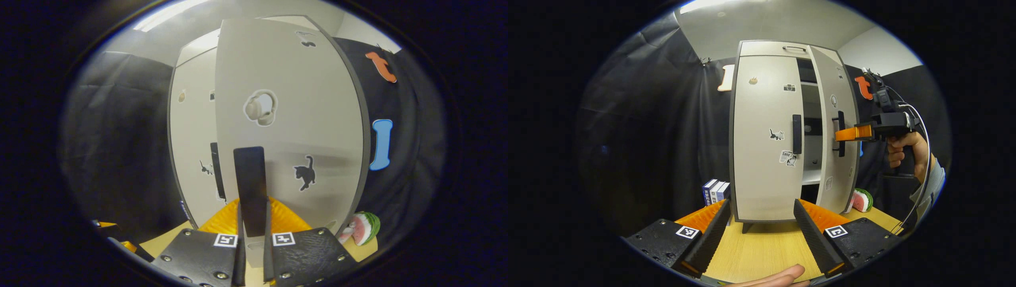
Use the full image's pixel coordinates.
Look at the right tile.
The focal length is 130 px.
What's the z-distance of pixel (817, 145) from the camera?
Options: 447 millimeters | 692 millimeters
692 millimeters
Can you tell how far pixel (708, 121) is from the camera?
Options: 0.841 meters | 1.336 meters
0.841 meters
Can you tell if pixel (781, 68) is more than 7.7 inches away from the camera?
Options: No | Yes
Yes
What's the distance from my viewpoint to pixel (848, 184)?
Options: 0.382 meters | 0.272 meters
0.382 meters
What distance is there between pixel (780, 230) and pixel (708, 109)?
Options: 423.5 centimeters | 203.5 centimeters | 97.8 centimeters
97.8 centimeters
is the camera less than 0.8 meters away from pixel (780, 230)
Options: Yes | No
Yes
